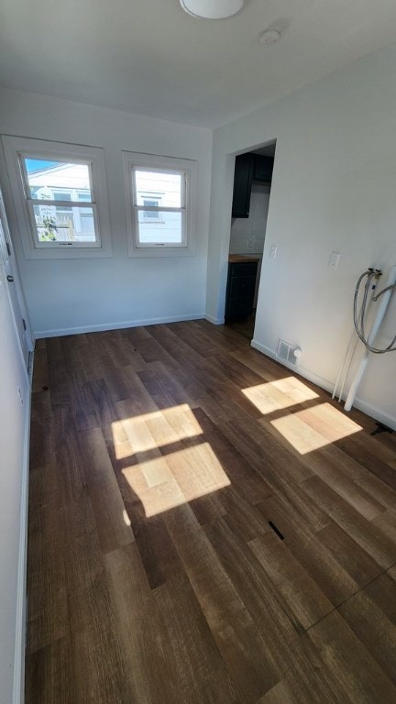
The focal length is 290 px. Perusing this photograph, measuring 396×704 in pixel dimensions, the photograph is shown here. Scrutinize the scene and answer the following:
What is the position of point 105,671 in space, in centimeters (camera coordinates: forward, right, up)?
(97, -31, -108)

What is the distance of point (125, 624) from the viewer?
108cm

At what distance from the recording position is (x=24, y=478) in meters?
1.58

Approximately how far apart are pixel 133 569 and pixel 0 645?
578mm

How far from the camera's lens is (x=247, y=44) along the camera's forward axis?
189 centimetres

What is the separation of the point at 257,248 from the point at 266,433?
3.89 m

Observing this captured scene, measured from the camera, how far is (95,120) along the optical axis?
309cm

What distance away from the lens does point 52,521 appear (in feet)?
4.78

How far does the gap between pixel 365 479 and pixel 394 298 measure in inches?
50.3

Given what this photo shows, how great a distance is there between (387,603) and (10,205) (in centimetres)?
416

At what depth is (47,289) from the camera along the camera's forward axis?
344cm

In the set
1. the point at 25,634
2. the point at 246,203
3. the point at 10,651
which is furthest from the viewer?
the point at 246,203

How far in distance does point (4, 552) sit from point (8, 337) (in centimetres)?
134

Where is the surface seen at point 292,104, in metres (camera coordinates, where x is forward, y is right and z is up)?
(2.54, 0.84, 2.18)

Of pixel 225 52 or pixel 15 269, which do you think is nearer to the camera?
pixel 225 52

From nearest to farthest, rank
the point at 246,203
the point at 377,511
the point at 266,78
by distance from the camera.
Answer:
1. the point at 377,511
2. the point at 266,78
3. the point at 246,203

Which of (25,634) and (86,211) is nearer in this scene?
(25,634)

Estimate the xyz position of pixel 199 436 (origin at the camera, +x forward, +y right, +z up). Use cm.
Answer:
(205, 1, -60)

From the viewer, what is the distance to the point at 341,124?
220cm

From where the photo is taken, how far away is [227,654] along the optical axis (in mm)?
1015

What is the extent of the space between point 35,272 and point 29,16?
2128 millimetres

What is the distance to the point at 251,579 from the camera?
4.06 ft

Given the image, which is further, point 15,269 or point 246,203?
point 246,203
